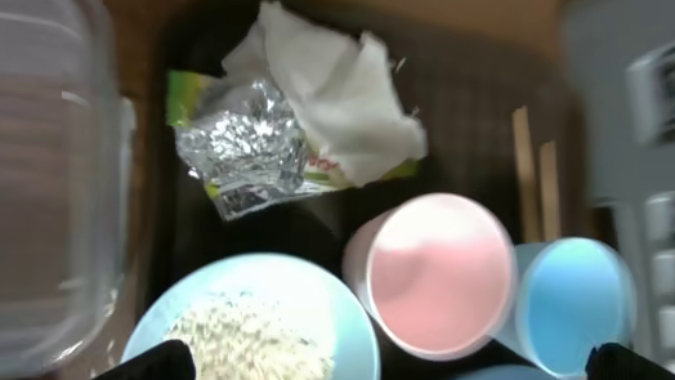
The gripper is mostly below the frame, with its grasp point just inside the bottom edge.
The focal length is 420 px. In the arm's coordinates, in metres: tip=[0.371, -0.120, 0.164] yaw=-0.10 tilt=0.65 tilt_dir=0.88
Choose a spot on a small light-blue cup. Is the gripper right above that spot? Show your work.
Small light-blue cup: pixel (573, 308)
Spot straight below the gripper: (292, 296)
Offset right in the image ≈ 0.166 m
Offset up in the image ≈ -0.010 m
Image right, in the arm's axes = (cos(yaw), sin(yaw)) = (cos(-0.10), sin(-0.10)) = (0.995, -0.100)
Image up, in the arm's axes = (-sin(yaw), cos(yaw)) = (0.100, 0.995)
Move = offset right · image right + offset up · image up = 0.166 · (0.995, -0.100) + (-0.010) · (0.100, 0.995) = (0.164, -0.027) m
Target = tip + move = (0.371, -0.120) + (0.164, -0.027) = (0.535, -0.147) m
Length of the move = √(0.164² + (-0.027)²) = 0.166 m
Lined up (within 0.02 m)? 0.166 ≥ 0.02, so no
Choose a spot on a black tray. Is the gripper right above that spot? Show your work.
Black tray: pixel (466, 79)
Spot straight below the gripper: (292, 296)
Offset right in the image ≈ 0.124 m
Offset up in the image ≈ 0.148 m
Image right, in the arm's axes = (cos(yaw), sin(yaw)) = (cos(-0.10), sin(-0.10)) = (0.995, -0.100)
Image up, in the arm's axes = (-sin(yaw), cos(yaw)) = (0.100, 0.995)
Move = offset right · image right + offset up · image up = 0.124 · (0.995, -0.100) + 0.148 · (0.100, 0.995) = (0.138, 0.135) m
Target = tip + move = (0.371, -0.120) + (0.138, 0.135) = (0.509, 0.015) m
Length of the move = √(0.138² + 0.135²) = 0.193 m
Lined up (within 0.02 m)? 0.193 ≥ 0.02, so no
